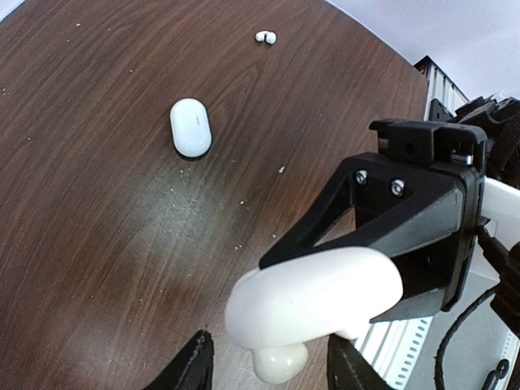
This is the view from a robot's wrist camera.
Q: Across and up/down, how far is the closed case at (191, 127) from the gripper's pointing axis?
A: Left 8.1 cm, up 4.7 cm
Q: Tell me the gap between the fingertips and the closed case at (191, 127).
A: Approximately 23.1 cm
